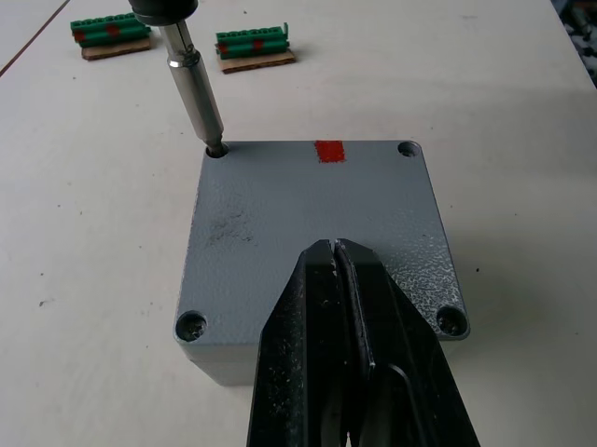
Prompt: Measure how far the spot at pixel (396, 159) and the spot at pixel (182, 63) are from each other. Report lengths in cm.
Response: 7.5 centimeters.

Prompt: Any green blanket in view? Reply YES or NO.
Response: NO.

Prompt: Give a pixel on the lid, and its distance along the optical axis in cm.
Response: (317, 228), 11.2 centimeters

Prompt: please estimate depth for the spot at pixel (100, 192)
Report lengths in cm.
Response: 18.6 centimeters.

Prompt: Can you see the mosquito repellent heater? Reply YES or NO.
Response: NO.

